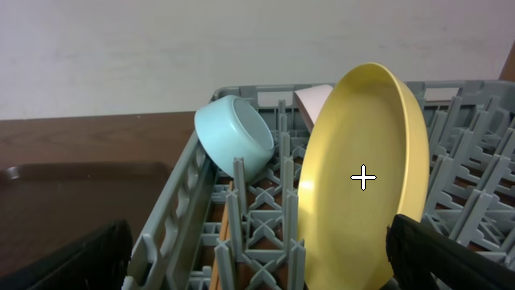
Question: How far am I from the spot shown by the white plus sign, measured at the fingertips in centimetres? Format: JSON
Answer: {"result_cm": 13.9}

